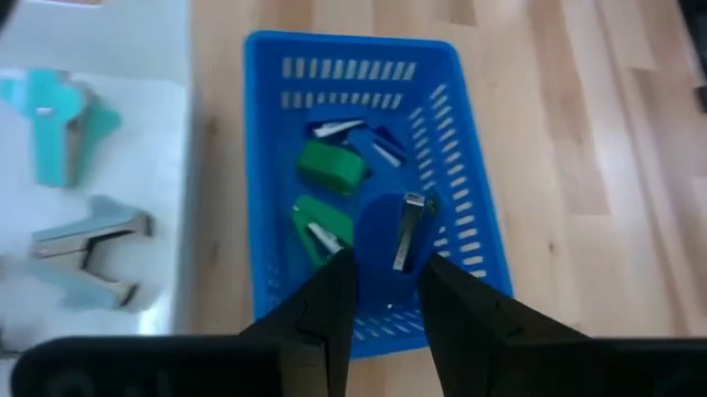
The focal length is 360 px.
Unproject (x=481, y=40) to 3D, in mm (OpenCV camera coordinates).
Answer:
(99, -129, 282)

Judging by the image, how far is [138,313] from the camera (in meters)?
0.175

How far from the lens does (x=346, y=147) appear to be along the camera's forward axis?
214mm

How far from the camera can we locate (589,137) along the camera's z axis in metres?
0.278

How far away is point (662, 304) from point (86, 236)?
1.157 feet

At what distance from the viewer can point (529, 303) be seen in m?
0.227

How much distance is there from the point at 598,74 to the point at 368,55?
0.747 feet

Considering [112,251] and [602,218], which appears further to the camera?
[602,218]

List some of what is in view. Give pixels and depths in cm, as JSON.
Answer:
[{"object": "small blue stapler", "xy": [389, 221], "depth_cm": 9.6}]

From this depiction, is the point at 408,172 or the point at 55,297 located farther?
the point at 408,172

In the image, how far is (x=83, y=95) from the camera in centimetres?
16.1

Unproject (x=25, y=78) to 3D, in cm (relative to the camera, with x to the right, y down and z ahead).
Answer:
(-14.2, -5.3, 15.2)

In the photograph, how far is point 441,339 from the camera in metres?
0.084

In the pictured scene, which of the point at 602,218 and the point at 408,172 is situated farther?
the point at 602,218

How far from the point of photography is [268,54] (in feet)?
0.584

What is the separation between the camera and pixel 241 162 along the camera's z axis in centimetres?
21.1

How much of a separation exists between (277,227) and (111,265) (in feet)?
0.262

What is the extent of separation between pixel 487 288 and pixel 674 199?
300 millimetres
